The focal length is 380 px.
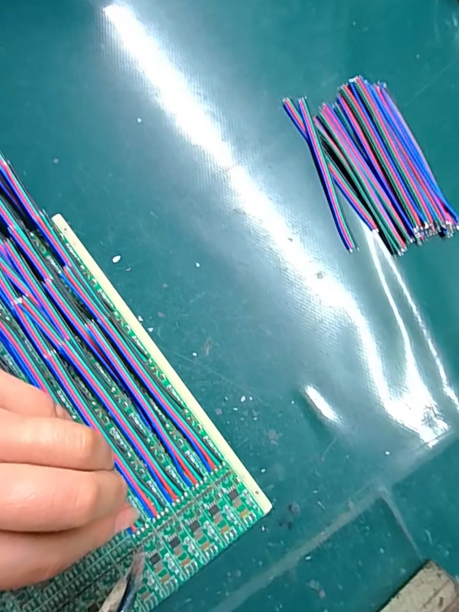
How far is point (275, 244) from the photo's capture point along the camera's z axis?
221 millimetres

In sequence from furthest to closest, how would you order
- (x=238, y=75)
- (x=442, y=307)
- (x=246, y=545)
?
(x=238, y=75) > (x=442, y=307) > (x=246, y=545)

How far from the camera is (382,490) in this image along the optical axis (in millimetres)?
198

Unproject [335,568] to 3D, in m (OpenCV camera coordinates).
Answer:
(0.053, 0.130, 0.191)

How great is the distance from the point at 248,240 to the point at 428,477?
0.514ft

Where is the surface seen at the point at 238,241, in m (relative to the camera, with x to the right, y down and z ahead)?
(0.005, -0.037, 0.220)

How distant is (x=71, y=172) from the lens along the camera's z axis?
0.225m

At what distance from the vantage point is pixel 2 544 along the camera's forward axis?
5.12 inches

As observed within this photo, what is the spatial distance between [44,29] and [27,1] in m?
0.025

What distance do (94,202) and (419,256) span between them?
18.9cm

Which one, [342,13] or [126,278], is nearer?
[126,278]

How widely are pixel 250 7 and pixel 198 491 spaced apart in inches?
11.54

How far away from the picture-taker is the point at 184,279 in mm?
216

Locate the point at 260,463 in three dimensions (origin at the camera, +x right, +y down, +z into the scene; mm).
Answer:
(16, 82, 199)

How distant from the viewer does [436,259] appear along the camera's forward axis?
0.221 metres

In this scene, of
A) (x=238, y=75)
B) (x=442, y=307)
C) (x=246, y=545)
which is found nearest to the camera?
(x=246, y=545)

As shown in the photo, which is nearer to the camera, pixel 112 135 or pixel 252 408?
pixel 252 408

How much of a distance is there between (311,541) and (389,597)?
0.045 metres

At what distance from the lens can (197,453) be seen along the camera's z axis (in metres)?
0.195

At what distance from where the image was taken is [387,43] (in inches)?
9.67

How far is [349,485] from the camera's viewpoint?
7.79 inches

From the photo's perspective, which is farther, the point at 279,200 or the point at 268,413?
the point at 279,200

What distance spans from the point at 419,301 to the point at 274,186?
0.105m
